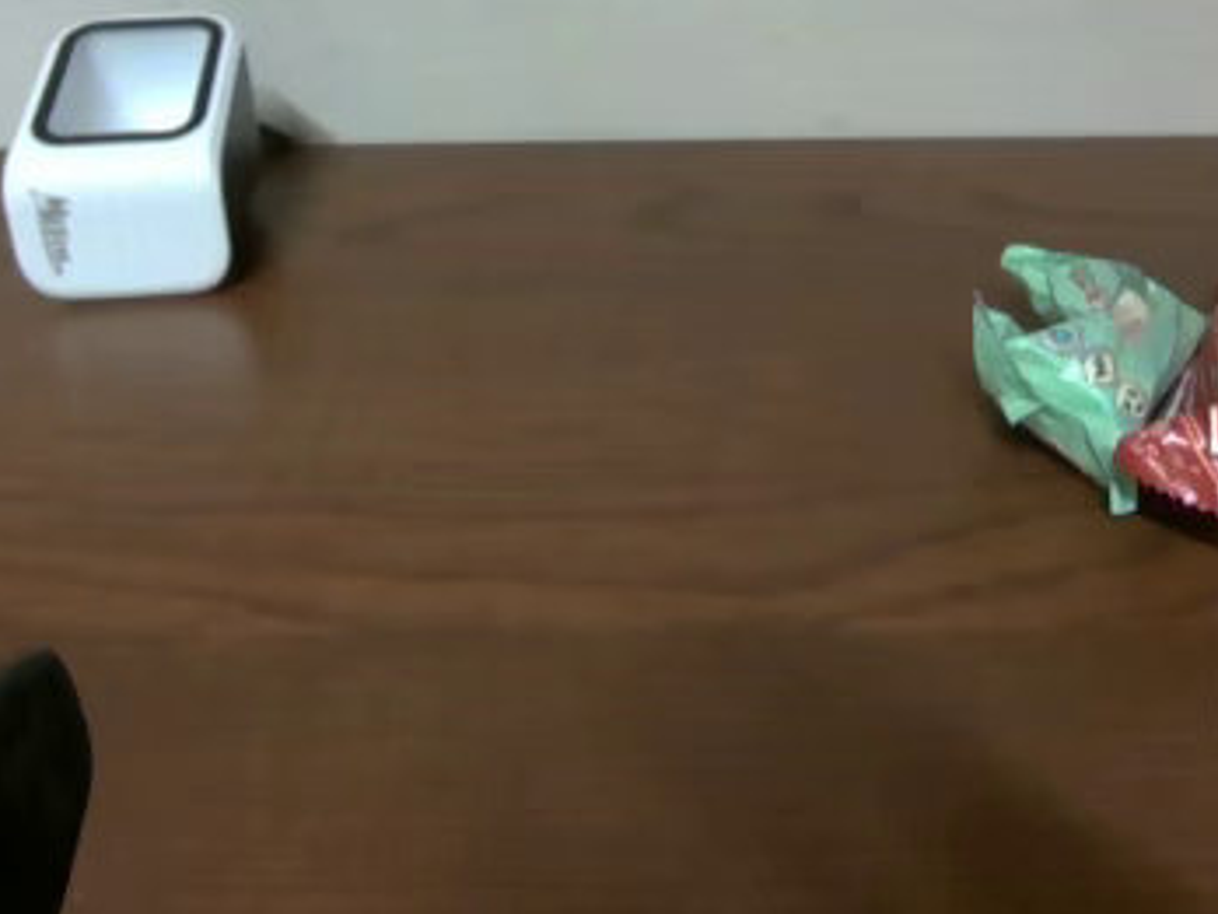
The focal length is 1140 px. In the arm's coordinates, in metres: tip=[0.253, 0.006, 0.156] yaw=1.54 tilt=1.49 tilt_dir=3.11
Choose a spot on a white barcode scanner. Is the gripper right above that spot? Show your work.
White barcode scanner: pixel (134, 159)
Going straight down, the gripper lands: below the image
Gap right in the image ≈ -0.198 m
Gap up in the image ≈ 0.355 m
Image right, in the arm's axes = (cos(yaw), sin(yaw)) = (cos(1.54), sin(1.54)) = (0.031, 1.000)
Image up, in the arm's axes = (-sin(yaw), cos(yaw)) = (-1.000, 0.031)
Move = gap right * image right + gap up * image up = -0.198 * (0.031, 1.000) + 0.355 * (-1.000, 0.031) = (-0.361, -0.187) m
New position = tip + move = (0.253, 0.006) + (-0.361, -0.187) = (-0.108, -0.181) m
Distance to move = sqrt((-0.361)^2 + (-0.187)^2) = 0.407 m
Lined up (within 0.02 m)? 0.407 >= 0.02, so no
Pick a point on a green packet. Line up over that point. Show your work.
Green packet: pixel (1083, 348)
Going straight down, the gripper lands: below the image
Gap right in the image ≈ 0.144 m
Gap up in the image ≈ 0.248 m
Image right, in the arm's axes = (cos(yaw), sin(yaw)) = (cos(1.54), sin(1.54)) = (0.031, 1.000)
Image up, in the arm's axes = (-sin(yaw), cos(yaw)) = (-1.000, 0.031)
Move = gap right * image right + gap up * image up = 0.144 * (0.031, 1.000) + 0.248 * (-1.000, 0.031) = (-0.244, 0.152) m
New position = tip + move = (0.253, 0.006) + (-0.244, 0.152) = (0.009, 0.158) m
Distance to move = sqrt((-0.244)^2 + 0.152^2) = 0.287 m
Lined up already (within 0.02 m)? 0.287 >= 0.02, so no
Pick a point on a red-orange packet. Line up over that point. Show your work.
Red-orange packet: pixel (1216, 453)
Going straight down, the gripper lands: below the image
Gap right in the image ≈ 0.166 m
Gap up in the image ≈ 0.197 m
Image right, in the arm's axes = (cos(yaw), sin(yaw)) = (cos(1.54), sin(1.54)) = (0.031, 1.000)
Image up, in the arm's axes = (-sin(yaw), cos(yaw)) = (-1.000, 0.031)
Move = gap right * image right + gap up * image up = 0.166 * (0.031, 1.000) + 0.197 * (-1.000, 0.031) = (-0.192, 0.172) m
New position = tip + move = (0.253, 0.006) + (-0.192, 0.172) = (0.061, 0.178) m
Distance to move = sqrt((-0.192)^2 + 0.172^2) = 0.258 m
Lined up already (within 0.02 m)? 0.258 >= 0.02, so no
